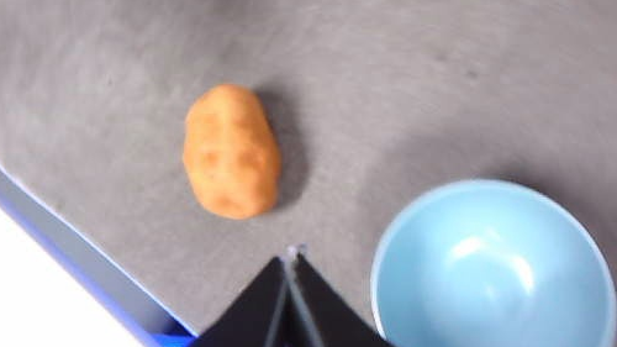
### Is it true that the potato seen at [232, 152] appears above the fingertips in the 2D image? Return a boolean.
true

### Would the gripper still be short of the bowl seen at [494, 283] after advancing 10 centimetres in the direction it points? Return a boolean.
true

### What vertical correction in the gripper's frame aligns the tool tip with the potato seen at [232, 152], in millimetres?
53 down

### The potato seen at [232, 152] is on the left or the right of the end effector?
left

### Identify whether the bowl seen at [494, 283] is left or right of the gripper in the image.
right

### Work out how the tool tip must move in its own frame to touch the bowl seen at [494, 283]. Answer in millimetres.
125 right, 123 down and 178 forward

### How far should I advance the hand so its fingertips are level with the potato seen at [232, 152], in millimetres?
223

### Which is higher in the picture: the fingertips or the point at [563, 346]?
the fingertips

